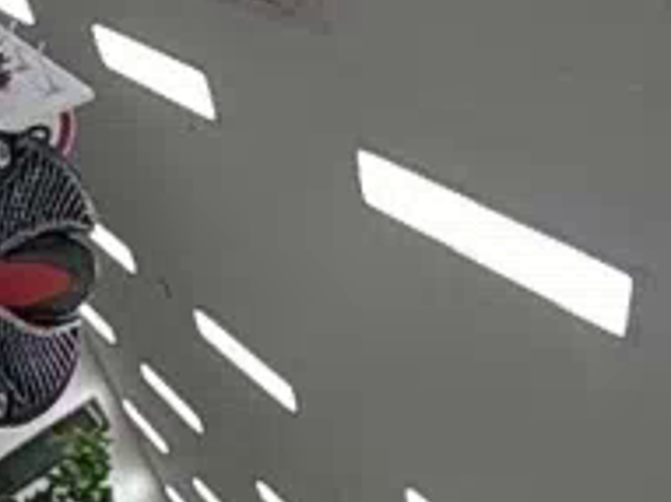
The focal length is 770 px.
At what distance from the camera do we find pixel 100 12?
4.62m

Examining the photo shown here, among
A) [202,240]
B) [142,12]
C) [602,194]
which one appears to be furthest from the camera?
[202,240]

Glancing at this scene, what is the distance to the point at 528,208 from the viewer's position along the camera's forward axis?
2.56 m

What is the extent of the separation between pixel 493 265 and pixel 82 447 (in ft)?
22.70

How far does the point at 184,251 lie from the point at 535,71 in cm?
393.5

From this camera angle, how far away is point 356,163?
3256 mm

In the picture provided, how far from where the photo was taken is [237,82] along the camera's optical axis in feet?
12.22

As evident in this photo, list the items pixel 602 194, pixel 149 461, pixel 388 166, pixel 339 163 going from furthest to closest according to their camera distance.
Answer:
pixel 149 461, pixel 339 163, pixel 388 166, pixel 602 194

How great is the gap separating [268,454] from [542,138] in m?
5.08

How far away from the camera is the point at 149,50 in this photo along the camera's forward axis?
4.31 metres

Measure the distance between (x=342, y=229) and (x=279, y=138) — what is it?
1.766 feet

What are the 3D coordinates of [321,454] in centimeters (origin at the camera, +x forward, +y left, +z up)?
(569.8, 10.7, -153.5)

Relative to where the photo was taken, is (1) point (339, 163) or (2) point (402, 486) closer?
(1) point (339, 163)

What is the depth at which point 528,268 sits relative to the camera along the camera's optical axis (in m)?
2.70

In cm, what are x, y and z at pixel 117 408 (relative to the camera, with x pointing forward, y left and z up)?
(989.4, 284.8, -207.1)

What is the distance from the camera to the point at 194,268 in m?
5.76

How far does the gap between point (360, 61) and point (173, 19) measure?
1.46 meters

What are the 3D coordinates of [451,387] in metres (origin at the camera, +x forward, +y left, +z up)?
(3.643, -0.554, -0.658)

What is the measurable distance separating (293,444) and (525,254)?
3.90 meters

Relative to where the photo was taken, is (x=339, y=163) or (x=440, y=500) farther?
(x=440, y=500)

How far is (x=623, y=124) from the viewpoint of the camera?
82.12 inches

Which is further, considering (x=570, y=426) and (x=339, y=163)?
(x=339, y=163)

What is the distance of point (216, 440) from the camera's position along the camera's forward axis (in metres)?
8.19
